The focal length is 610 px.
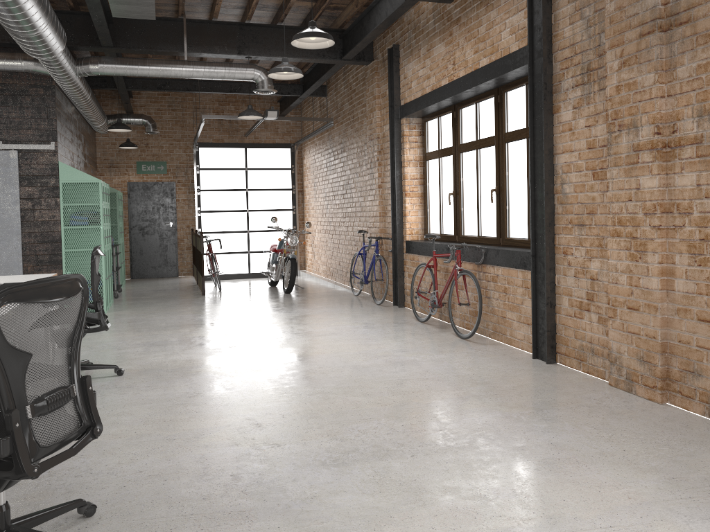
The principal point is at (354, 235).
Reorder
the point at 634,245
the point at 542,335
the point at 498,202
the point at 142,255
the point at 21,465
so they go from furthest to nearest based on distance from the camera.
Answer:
1. the point at 142,255
2. the point at 498,202
3. the point at 542,335
4. the point at 634,245
5. the point at 21,465

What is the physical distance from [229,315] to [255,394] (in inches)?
147

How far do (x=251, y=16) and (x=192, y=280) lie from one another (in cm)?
614

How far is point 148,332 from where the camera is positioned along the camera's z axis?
6.95 m

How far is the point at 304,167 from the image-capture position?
1403 cm

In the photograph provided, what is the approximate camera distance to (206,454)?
131 inches

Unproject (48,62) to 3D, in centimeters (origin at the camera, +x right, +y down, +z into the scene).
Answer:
(-344, -194, 690)

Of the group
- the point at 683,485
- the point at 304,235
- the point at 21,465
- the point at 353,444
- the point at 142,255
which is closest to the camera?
the point at 21,465

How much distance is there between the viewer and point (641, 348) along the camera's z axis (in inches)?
163

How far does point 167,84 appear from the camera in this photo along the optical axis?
11.1 metres

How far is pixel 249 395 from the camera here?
14.5 feet

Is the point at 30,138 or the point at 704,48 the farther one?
the point at 30,138

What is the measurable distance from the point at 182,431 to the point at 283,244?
7.29m

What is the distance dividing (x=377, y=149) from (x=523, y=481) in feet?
21.9

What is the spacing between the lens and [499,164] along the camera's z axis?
640 centimetres

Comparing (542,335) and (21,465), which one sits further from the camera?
(542,335)

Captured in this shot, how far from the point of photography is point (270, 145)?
556 inches

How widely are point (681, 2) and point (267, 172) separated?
437 inches

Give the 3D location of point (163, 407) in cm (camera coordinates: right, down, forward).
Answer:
(-131, 118, 418)

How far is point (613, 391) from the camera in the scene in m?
4.31

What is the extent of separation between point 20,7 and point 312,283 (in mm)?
7936

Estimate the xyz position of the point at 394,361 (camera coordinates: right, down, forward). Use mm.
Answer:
(341, 1099, 5338)

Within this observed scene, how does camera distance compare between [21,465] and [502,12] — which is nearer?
[21,465]
